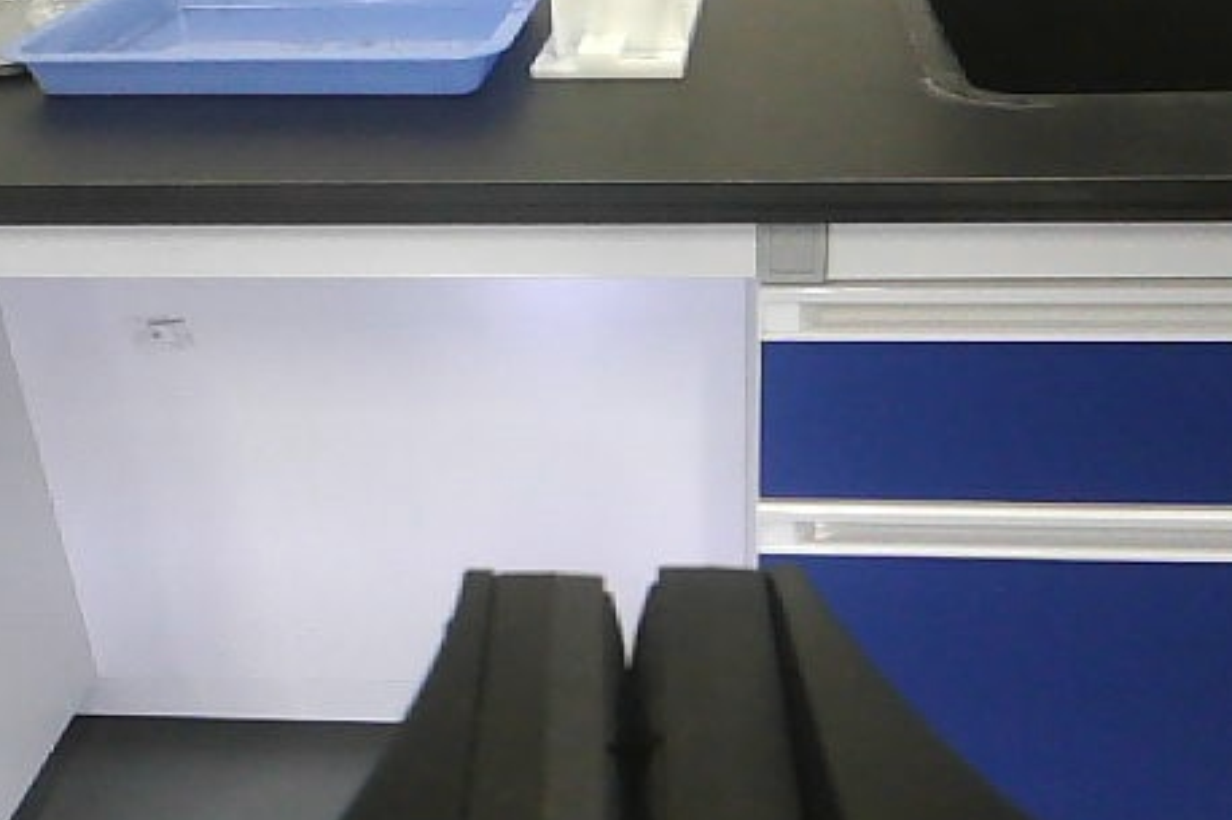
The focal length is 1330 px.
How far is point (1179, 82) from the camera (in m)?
1.152
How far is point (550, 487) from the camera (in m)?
1.223
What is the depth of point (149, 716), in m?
1.388
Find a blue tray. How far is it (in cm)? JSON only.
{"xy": [189, 30], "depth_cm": 101.6}
